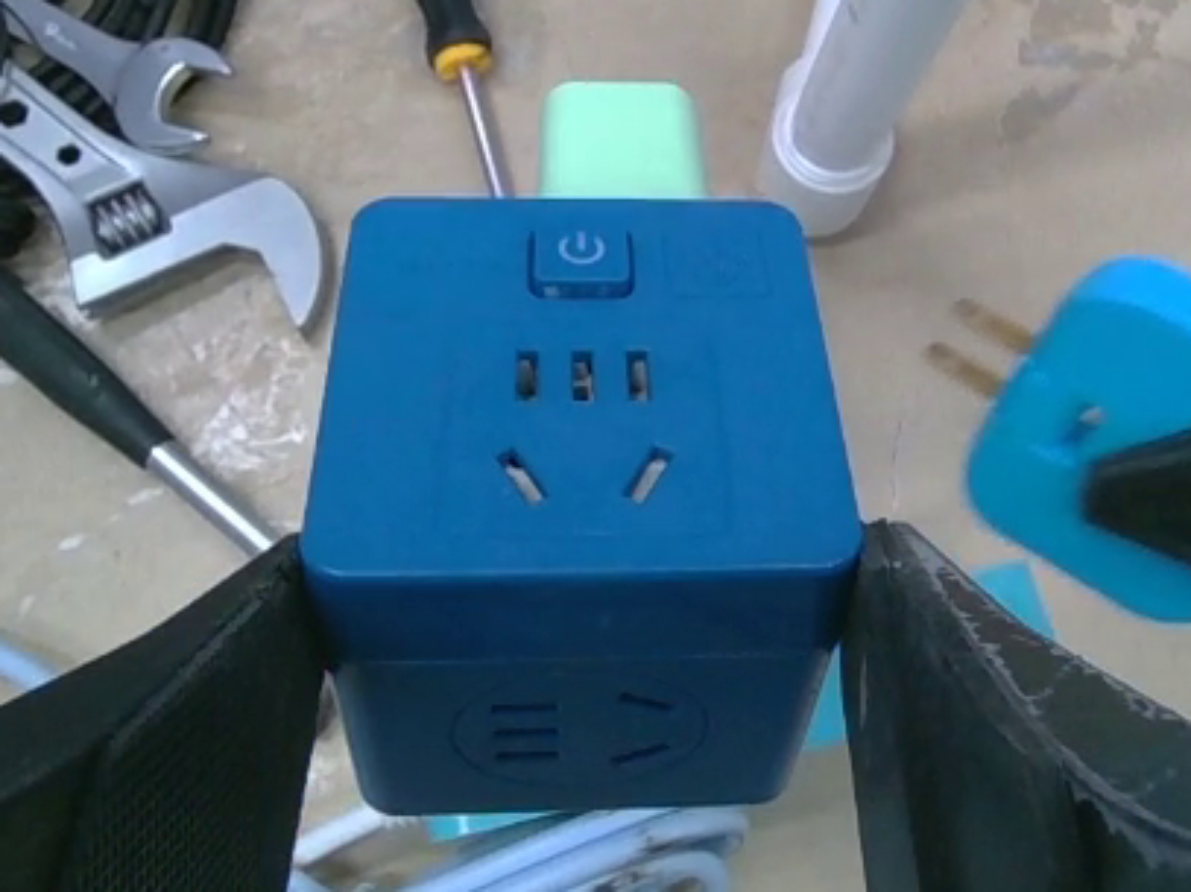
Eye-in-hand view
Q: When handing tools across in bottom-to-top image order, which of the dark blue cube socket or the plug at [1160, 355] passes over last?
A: the plug
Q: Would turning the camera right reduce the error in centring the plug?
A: yes
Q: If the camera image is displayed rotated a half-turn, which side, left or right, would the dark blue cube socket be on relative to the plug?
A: right
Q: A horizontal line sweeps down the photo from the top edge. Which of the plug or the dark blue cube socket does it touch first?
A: the plug
